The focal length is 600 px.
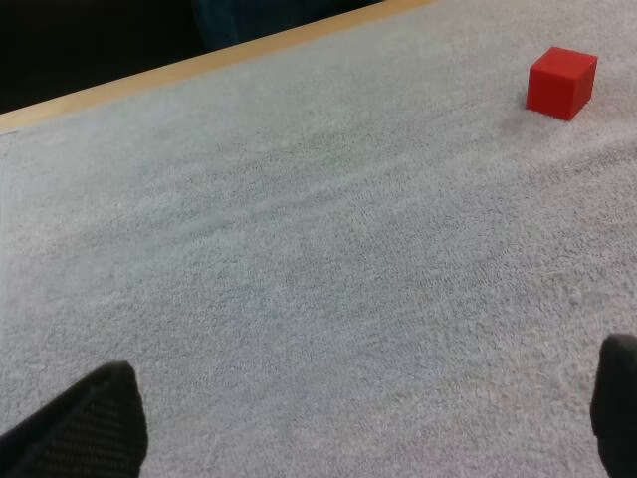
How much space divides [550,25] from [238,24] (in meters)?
0.390

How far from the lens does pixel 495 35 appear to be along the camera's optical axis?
58.3cm

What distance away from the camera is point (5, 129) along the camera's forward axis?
0.637 metres

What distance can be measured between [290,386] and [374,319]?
0.066m

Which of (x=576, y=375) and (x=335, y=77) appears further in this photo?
(x=335, y=77)

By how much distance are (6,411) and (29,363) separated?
0.116 ft

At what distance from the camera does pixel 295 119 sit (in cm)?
55.1

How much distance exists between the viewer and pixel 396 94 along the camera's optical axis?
0.547m

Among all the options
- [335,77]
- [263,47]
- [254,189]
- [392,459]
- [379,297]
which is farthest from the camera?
[263,47]

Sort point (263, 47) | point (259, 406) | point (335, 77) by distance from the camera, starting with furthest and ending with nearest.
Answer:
point (263, 47) → point (335, 77) → point (259, 406)

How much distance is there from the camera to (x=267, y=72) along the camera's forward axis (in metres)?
0.624

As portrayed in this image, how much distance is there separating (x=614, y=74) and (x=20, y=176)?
0.534m

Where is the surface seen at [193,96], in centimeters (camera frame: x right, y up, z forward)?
(-14.1, 15.6, 61.9)

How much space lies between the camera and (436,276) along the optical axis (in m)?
0.387

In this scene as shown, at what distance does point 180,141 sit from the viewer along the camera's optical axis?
562mm

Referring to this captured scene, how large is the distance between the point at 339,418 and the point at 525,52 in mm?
389

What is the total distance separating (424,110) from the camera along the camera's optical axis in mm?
520

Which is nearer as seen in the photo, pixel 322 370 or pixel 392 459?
pixel 392 459

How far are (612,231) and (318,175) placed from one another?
218 millimetres

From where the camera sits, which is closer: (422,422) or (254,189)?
(422,422)

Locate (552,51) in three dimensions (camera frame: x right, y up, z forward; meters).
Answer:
(0.173, 0.155, 0.479)

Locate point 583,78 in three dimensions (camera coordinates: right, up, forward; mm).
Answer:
(188, 128, 457)

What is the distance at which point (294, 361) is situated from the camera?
14.26 inches
